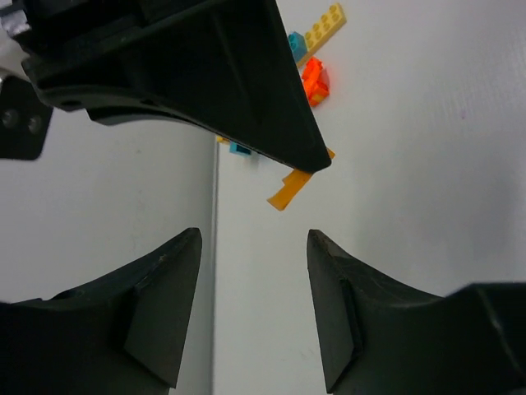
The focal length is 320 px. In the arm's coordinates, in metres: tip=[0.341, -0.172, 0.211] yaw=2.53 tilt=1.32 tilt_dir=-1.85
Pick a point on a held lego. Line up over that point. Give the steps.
Held lego: at (288, 187)
Spot straight below the gripper: (452, 260)
Error right in the picture ≈ 0.009 m, ignoring height (the point only appears left of the landing spot because of the viewpoint)
Error up in the picture ≈ 0.025 m
Picture right, in the arm's axes = (cos(yaw), sin(yaw)) = (cos(2.53), sin(2.53)) = (-0.819, 0.574)
Picture up, in the arm's axes = (-sin(yaw), cos(yaw)) = (-0.574, -0.819)
Move = error right × picture right + error up × picture up = 0.009 × (-0.819, 0.574) + 0.025 × (-0.574, -0.819) = (-0.022, -0.015) m
New position = tip + move = (0.341, -0.172) + (-0.022, -0.015) = (0.319, -0.187) m
Length of the move = √((-0.022)² + (-0.015)²) = 0.027 m
Lined up before the move (within 0.02 m)? 0.027 ≥ 0.02, so no
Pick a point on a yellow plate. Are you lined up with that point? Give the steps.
Yellow plate: at (325, 23)
Spot straight below the gripper: (452, 260)
Error right in the picture ≈ -0.104 m
Error up in the picture ≈ 0.320 m
Picture right, in the arm's axes = (cos(yaw), sin(yaw)) = (cos(2.53), sin(2.53)) = (-0.819, 0.574)
Picture up, in the arm's axes = (-sin(yaw), cos(yaw)) = (-0.574, -0.819)
Move = error right × picture right + error up × picture up = -0.104 × (-0.819, 0.574) + 0.320 × (-0.574, -0.819) = (-0.099, -0.322) m
New position = tip + move = (0.341, -0.172) + (-0.099, -0.322) = (0.242, -0.494) m
Length of the move = √((-0.099)² + (-0.322)²) = 0.337 m
Lined up (within 0.02 m)? 0.337 ≥ 0.02, so no
